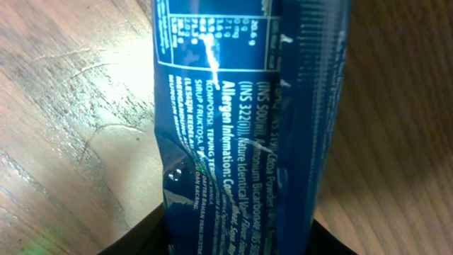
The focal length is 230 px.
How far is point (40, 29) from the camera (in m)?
0.07
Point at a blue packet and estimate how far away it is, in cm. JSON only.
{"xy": [249, 54], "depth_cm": 3.8}
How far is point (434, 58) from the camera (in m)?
0.08
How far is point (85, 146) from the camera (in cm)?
9.1
